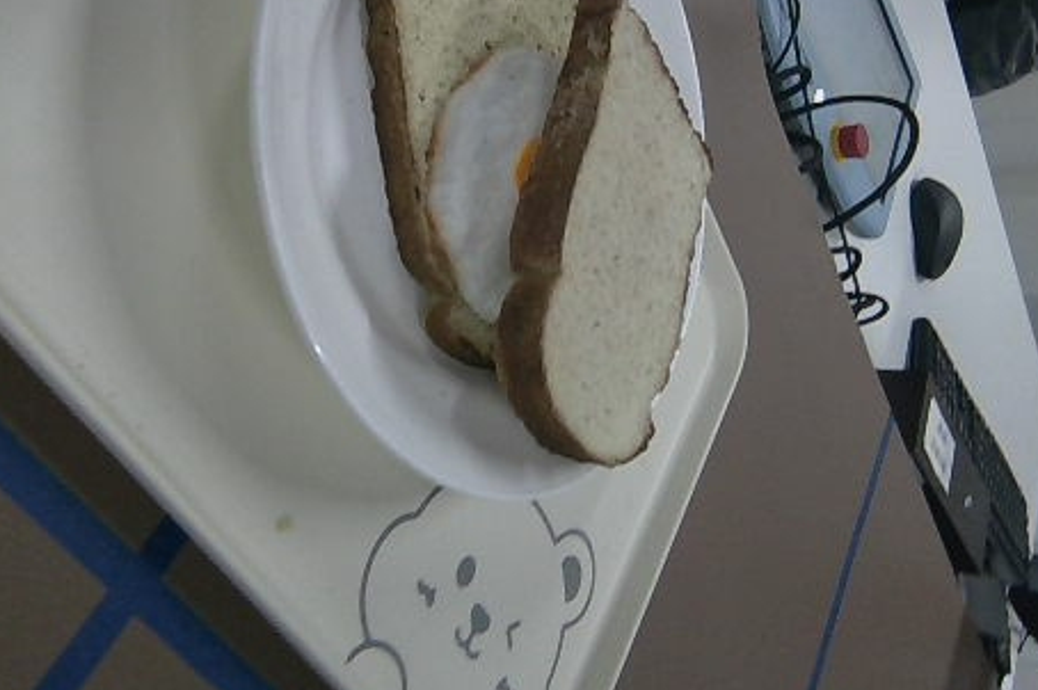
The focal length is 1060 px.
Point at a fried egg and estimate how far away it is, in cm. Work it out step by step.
Position in the image: (490, 124)
Edges: (456, 278), (507, 49)
Span in pixels = sqrt((507 - 456)^2 + (278 - 49)^2) = 235 px
Physical span ≈ 6.4 cm
Depth = focal length * physical span / span in pixels = 1060 * 6.4 / 235 = 28.9 cm
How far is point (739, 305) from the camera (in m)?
0.464
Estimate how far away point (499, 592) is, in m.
0.309
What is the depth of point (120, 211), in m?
0.223
